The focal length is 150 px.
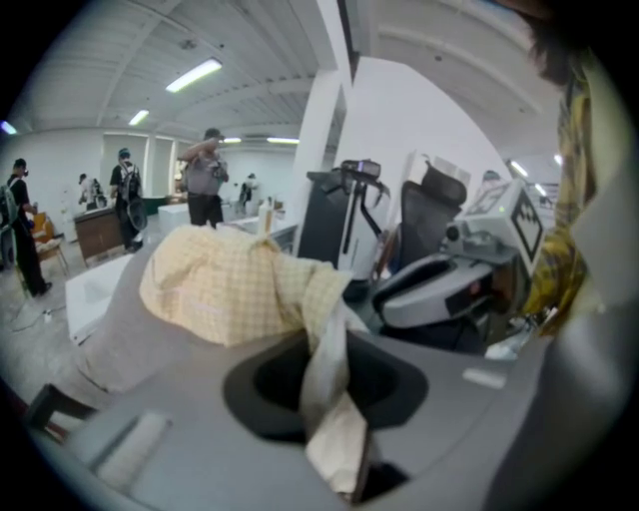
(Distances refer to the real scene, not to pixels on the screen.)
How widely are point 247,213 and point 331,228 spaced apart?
499.0cm

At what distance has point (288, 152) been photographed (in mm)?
4214

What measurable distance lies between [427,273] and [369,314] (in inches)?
51.76

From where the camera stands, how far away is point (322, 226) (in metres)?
1.144

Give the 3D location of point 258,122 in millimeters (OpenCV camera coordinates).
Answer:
(-1660, -3585, 3019)

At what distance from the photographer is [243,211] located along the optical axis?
496.9 centimetres

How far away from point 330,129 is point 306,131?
2.208 metres

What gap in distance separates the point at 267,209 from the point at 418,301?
1.084m

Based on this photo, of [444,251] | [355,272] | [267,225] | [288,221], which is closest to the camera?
[444,251]

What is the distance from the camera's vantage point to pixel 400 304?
111 millimetres

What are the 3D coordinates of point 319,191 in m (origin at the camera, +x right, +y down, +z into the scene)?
(-0.005, -0.492, 1.065)

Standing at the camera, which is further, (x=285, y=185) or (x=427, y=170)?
(x=285, y=185)

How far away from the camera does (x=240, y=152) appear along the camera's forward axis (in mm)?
4500

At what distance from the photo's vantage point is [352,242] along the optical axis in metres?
1.156

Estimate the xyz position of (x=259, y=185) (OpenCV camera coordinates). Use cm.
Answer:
(-216.9, -254.0, 478.7)

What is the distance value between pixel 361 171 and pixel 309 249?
0.726 metres

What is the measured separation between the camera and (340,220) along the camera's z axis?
3.623ft

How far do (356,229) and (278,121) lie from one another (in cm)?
390.3

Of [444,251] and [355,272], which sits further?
[355,272]

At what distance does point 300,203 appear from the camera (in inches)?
61.91

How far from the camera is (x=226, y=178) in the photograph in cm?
151.9

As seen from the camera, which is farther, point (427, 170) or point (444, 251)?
point (427, 170)

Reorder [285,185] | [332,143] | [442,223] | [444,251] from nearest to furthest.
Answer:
[444,251] < [442,223] < [332,143] < [285,185]
